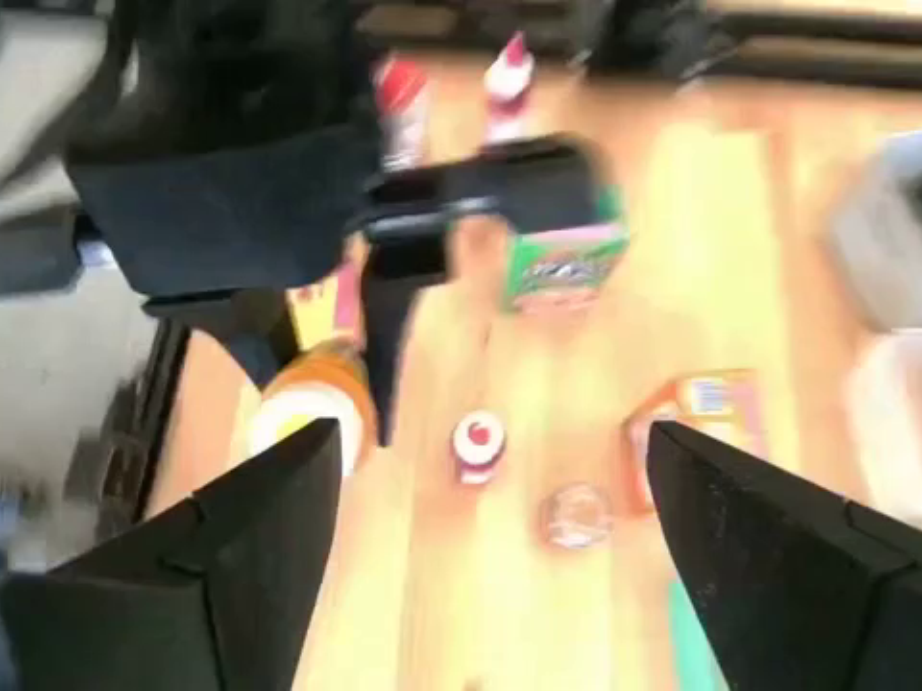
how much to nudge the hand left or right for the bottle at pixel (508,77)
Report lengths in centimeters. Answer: Right by 3.7 cm.
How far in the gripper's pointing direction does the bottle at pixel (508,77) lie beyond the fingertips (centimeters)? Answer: 40.9 cm.
